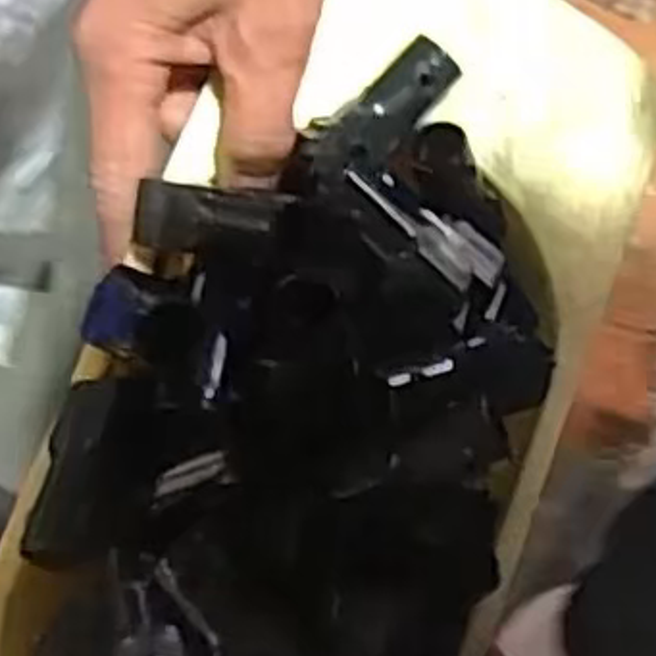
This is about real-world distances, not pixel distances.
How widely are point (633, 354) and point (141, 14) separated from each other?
48.1 cm

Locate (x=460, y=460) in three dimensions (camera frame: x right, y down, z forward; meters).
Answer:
(0.037, 0.036, 0.324)

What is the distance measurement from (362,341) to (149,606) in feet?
0.294

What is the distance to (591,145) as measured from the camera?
0.366 metres

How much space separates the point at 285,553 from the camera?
0.325 meters

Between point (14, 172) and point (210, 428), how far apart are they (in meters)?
1.003

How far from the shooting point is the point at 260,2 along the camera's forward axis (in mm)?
322

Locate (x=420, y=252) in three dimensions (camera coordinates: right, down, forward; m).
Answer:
(0.027, -0.022, 0.336)

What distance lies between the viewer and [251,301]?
0.325m

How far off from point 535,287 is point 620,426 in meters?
0.384

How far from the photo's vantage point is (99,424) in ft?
1.045

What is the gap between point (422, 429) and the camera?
325 millimetres

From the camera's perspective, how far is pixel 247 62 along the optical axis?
0.329 metres

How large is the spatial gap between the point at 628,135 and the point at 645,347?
38.1 centimetres

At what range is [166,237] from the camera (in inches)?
12.98

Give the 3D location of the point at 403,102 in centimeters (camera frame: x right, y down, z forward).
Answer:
(2.2, -6.6, 34.3)

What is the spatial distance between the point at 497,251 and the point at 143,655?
0.154 metres

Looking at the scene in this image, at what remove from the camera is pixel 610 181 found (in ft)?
1.209
